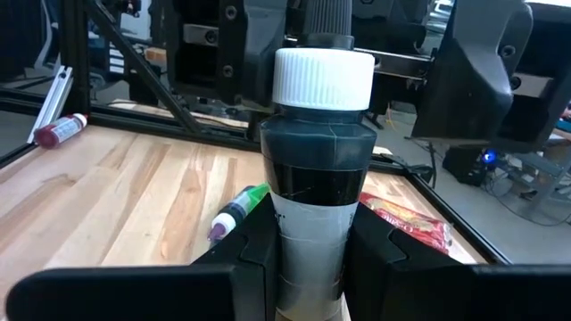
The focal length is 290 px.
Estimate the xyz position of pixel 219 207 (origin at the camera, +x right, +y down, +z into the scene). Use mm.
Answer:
(-95, 74, 429)

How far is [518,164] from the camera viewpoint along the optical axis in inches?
121.99

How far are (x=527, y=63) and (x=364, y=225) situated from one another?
0.115 m

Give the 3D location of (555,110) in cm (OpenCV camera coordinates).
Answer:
(11.7, -2.0, 12.3)

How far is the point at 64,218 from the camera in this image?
1.115ft

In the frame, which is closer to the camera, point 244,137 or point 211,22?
point 211,22

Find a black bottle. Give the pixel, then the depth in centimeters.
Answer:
(314,178), 7.7 centimeters

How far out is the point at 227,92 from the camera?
0.444ft

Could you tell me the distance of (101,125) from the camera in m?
0.575

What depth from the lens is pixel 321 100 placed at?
0.245 feet

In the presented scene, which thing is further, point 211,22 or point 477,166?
point 477,166

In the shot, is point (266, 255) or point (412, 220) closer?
point (266, 255)

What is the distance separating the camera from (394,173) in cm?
69.7

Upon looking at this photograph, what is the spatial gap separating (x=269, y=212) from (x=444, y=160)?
3812mm

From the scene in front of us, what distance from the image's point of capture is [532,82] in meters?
0.125

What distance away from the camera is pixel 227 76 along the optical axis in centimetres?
13.3

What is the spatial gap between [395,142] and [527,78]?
149.35 inches

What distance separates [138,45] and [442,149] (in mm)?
3632
